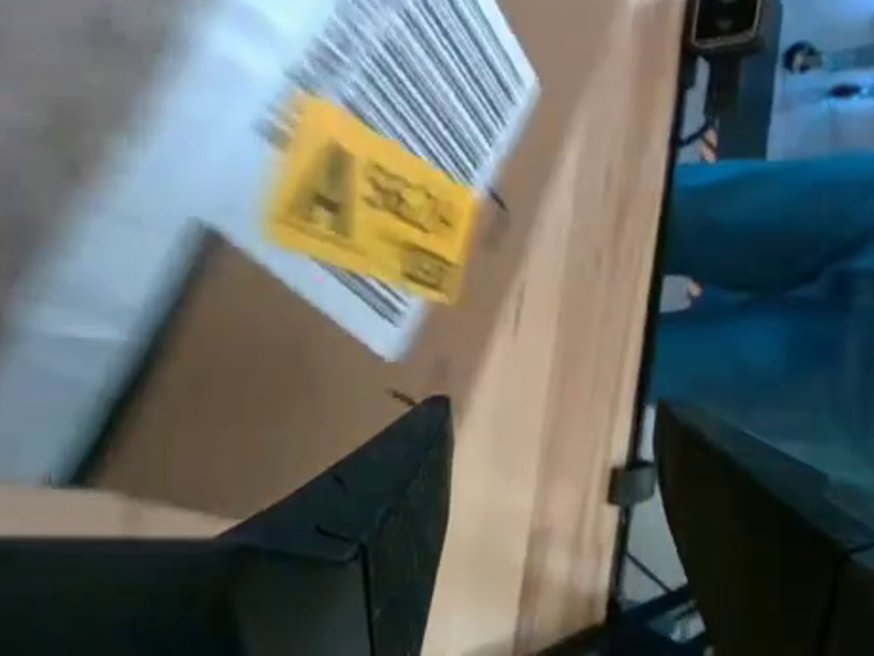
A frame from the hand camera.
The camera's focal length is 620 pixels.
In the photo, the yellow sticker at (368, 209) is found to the left of the gripper.
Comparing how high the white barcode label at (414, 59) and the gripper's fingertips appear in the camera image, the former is higher.
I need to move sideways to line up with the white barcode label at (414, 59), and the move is 4 centimeters left.
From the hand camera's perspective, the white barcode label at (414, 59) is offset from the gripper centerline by 7 centimeters up.
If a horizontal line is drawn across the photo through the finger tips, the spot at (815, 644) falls below it.
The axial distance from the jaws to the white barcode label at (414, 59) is 19 centimeters.
